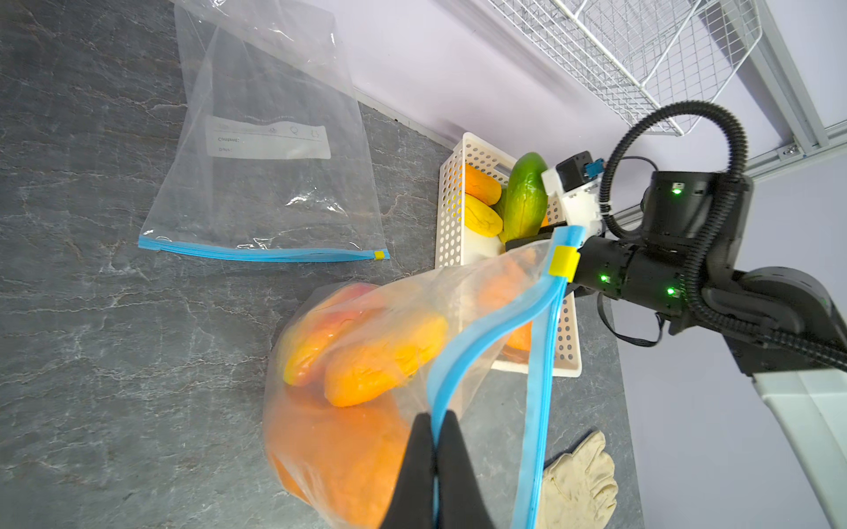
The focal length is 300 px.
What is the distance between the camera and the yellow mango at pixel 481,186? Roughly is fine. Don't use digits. twenty inches
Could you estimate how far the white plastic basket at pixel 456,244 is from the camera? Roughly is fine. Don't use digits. seventeen inches
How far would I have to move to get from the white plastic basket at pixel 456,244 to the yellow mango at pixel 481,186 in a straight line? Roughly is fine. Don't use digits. five inches
